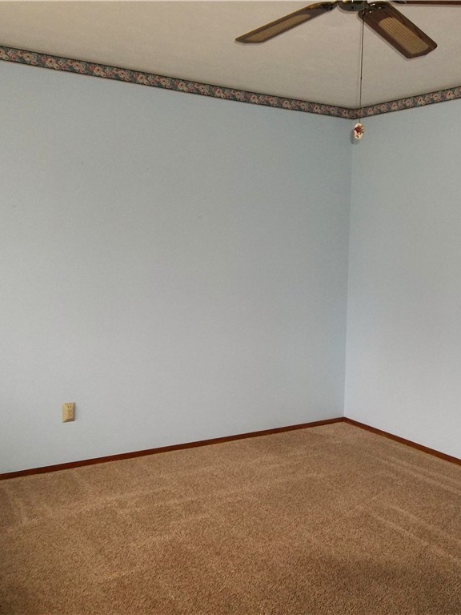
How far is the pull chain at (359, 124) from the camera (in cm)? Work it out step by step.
Opposite edges: (360, 19), (359, 140)
Physical size ≈ 37.2 cm
Apparent size = √((360 − 359)² + (140 − 19)²) = 121 px
Focal length ≈ 640 px
Depth = focal length × physical size ÷ apparent size = 640 × 37.2 ÷ 121 = 196.8 cm
